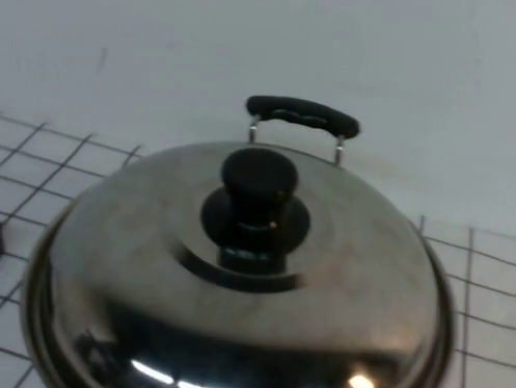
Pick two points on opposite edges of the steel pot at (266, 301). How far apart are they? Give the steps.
Actual size ≈ 22.8 cm
Edges: (28, 267), (440, 267)
Size in pixels = 440 - 28 = 412 px
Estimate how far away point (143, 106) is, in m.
0.58
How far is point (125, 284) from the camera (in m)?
0.29
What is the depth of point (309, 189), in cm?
36.4
